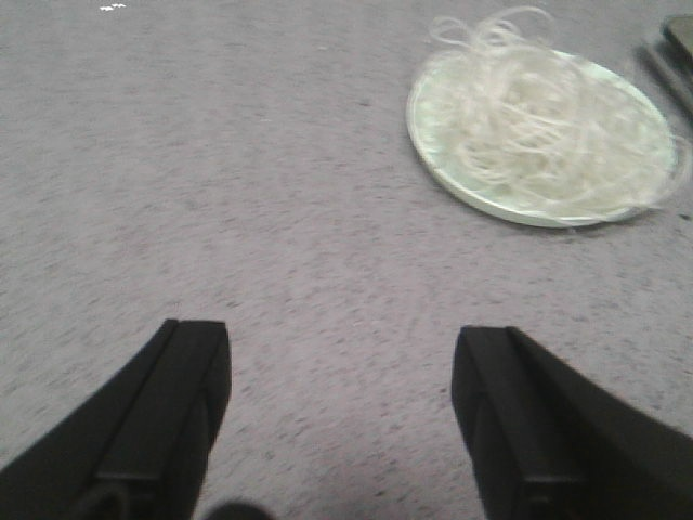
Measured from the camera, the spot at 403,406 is 27 cm away.
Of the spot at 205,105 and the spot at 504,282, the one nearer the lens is the spot at 504,282.
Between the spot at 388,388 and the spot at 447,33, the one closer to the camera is the spot at 388,388.
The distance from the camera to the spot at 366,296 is 31 cm.
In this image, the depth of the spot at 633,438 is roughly 7 cm.
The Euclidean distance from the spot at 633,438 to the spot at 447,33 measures 46 cm.
